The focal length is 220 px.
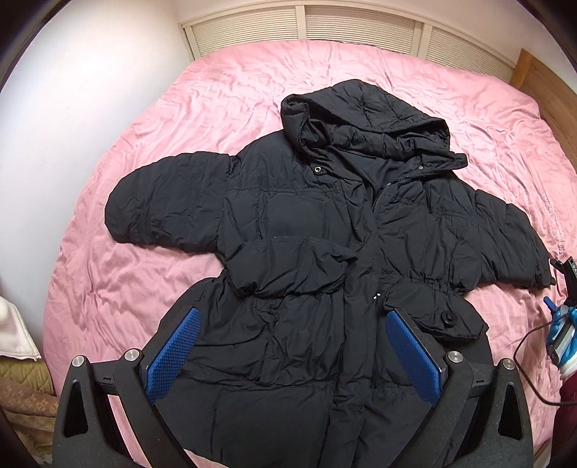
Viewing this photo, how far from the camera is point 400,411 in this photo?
209mm

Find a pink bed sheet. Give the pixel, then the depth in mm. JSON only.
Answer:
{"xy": [144, 143], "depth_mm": 530}

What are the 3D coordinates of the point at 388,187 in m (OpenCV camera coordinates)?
(0.181, -0.110, 0.384)

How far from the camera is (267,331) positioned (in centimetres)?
31.6

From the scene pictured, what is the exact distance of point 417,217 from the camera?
36.5cm

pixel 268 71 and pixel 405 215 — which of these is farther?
pixel 268 71

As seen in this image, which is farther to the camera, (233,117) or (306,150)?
(233,117)

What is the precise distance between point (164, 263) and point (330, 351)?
1.099ft

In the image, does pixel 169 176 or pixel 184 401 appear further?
pixel 169 176

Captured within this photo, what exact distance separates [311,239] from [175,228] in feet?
0.798

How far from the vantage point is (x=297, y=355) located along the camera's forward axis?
284mm

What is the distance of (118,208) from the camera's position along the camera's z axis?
372mm

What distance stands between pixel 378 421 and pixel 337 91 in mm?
701

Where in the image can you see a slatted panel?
(324, 25)

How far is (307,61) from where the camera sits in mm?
693

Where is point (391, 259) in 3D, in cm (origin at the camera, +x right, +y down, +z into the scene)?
(16.0, 2.2, 33.5)

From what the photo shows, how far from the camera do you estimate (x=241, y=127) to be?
530 mm

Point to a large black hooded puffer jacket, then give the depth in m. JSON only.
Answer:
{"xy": [307, 215], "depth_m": 0.364}

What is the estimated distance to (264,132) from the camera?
1.678ft

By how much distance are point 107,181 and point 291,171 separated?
0.543 m
